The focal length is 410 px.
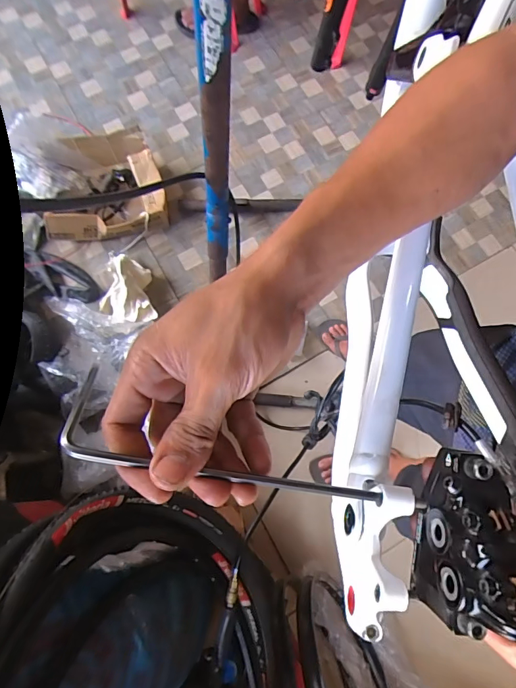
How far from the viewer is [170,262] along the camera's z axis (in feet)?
4.486

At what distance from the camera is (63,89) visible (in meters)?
1.530

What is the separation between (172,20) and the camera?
5.183ft

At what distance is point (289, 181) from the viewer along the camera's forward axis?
1.455 m

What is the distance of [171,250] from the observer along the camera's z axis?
4.531 ft

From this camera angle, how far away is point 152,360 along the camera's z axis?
217mm

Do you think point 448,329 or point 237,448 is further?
point 448,329

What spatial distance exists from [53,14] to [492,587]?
2173mm

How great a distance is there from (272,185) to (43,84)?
953mm

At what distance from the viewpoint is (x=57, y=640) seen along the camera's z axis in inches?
22.39

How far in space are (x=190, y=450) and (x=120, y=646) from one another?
66.0 cm

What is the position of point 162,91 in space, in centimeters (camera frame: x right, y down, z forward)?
(-35.6, -93.7, 150.7)

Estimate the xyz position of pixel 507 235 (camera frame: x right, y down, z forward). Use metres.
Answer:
(0.828, -0.360, 1.350)

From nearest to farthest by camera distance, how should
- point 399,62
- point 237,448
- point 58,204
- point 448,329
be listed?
point 237,448
point 448,329
point 399,62
point 58,204

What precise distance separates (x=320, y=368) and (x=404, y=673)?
2.743 ft

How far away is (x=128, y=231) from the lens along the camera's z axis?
1320 mm

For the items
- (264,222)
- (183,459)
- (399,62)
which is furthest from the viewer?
(264,222)

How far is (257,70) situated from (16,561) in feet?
5.618

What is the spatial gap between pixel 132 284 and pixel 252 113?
79.3 cm

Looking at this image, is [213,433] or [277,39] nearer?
[213,433]

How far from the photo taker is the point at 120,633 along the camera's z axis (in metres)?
0.666

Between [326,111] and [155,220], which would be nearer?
[155,220]

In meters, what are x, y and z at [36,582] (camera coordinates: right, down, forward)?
(-0.313, 0.338, 0.574)
